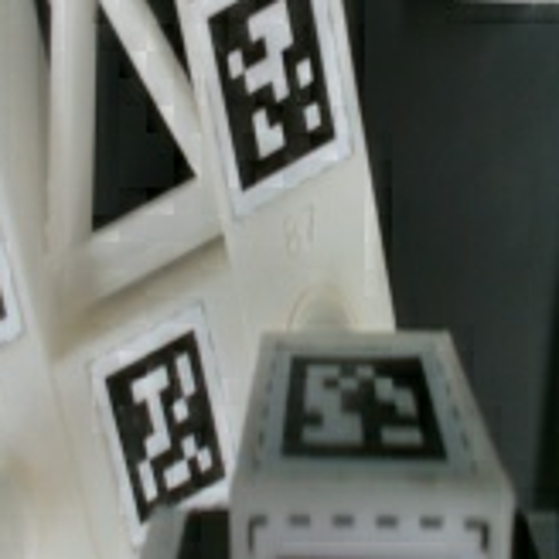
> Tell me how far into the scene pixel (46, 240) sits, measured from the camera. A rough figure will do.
12 centimetres
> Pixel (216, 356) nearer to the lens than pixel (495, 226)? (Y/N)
Y
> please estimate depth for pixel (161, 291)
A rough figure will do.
12 centimetres
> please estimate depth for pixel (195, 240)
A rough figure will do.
12 centimetres
